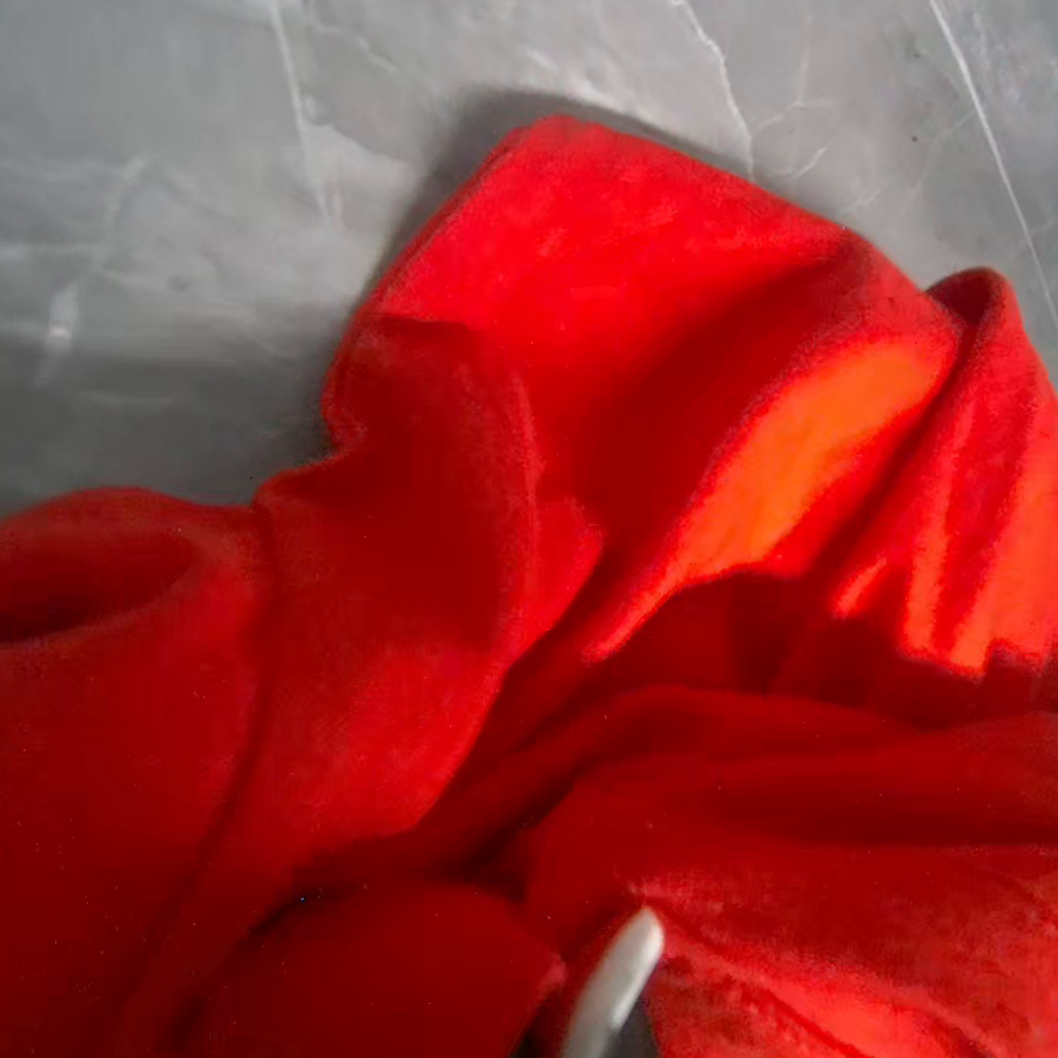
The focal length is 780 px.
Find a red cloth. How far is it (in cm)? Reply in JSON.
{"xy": [216, 794], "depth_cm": 7.6}
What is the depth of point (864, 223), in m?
0.21
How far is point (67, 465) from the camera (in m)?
0.09
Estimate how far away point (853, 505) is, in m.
0.14
